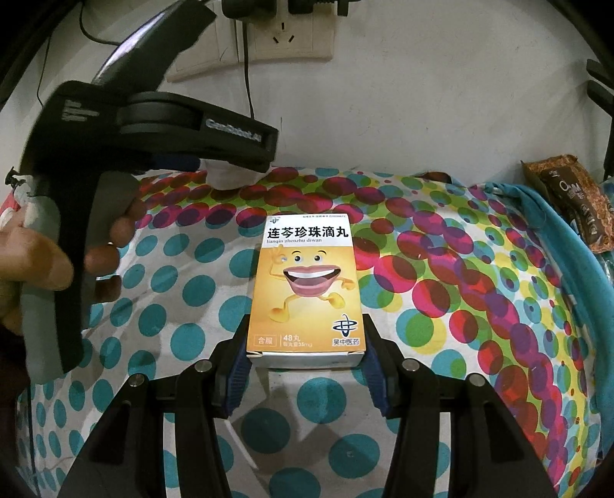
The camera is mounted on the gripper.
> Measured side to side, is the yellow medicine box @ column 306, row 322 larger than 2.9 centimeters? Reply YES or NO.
YES
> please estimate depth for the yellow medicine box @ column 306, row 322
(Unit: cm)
~10.0 centimeters
